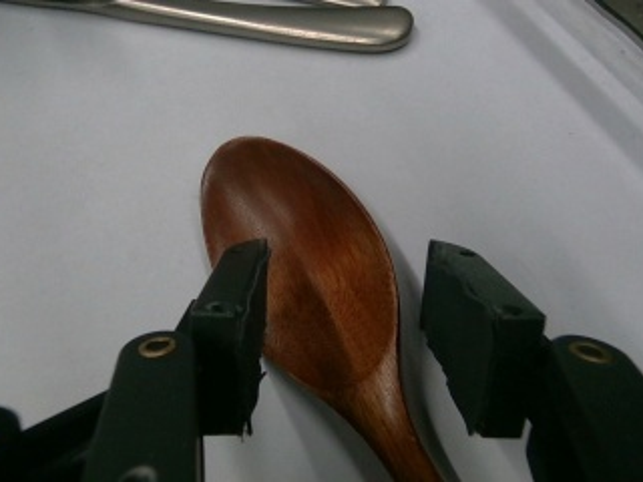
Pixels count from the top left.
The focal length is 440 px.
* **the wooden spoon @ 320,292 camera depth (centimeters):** 9.1
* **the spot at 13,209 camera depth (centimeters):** 13.3
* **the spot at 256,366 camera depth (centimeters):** 7.7
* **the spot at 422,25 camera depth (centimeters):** 15.2
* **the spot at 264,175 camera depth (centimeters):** 10.1
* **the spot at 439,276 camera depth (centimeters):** 8.6
